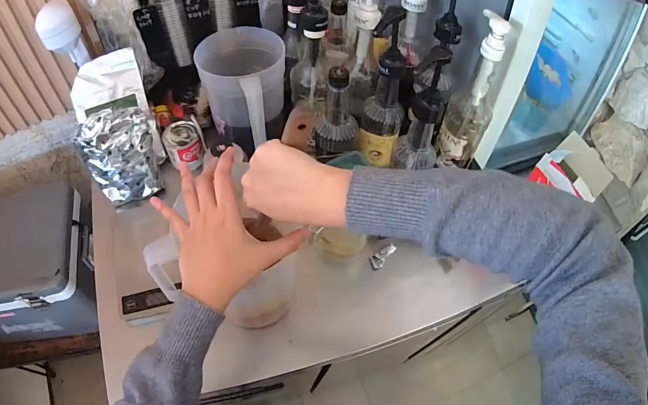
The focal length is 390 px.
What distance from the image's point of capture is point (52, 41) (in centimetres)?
54.8

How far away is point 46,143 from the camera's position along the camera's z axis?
86.4 centimetres

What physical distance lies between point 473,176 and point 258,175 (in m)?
0.200

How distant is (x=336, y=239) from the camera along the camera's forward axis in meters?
0.683

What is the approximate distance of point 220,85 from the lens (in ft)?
2.132

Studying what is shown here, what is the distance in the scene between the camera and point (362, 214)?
32.6 cm

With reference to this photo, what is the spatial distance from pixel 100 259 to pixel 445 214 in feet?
2.072

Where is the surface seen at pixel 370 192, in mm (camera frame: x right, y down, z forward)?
(39, -8, 324)

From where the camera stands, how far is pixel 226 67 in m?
0.684

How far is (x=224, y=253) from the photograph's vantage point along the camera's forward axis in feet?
1.211

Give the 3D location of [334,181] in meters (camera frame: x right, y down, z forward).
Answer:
(0.010, -0.019, 0.346)

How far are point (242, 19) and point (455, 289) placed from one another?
28.36 inches

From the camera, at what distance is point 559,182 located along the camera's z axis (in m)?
0.569

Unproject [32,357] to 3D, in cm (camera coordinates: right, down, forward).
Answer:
(-93.9, 51.3, 93.7)

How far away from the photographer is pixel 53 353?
0.949 metres

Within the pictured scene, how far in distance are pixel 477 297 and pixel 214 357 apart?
1.785 feet
